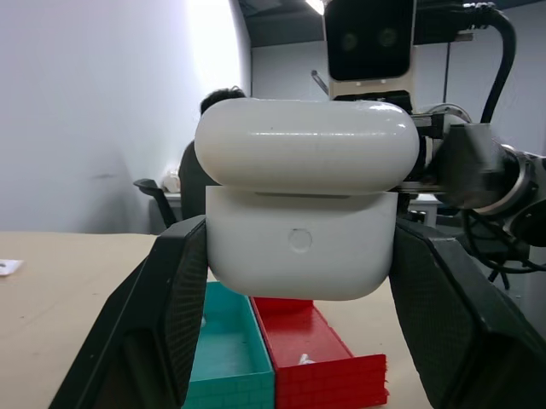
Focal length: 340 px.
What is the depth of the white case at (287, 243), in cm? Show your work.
Real size ≈ 4.9 cm
Edges: (207, 241), (391, 247)
Size in the image = √((391 − 207)² + (247 − 241)²) = 184 px
Depth = focal length × real size ÷ size in the image = 340 × 4.9 ÷ 184 = 9.1 cm
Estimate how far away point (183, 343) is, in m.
0.071
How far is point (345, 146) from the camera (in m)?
0.074
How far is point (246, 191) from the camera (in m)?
0.088
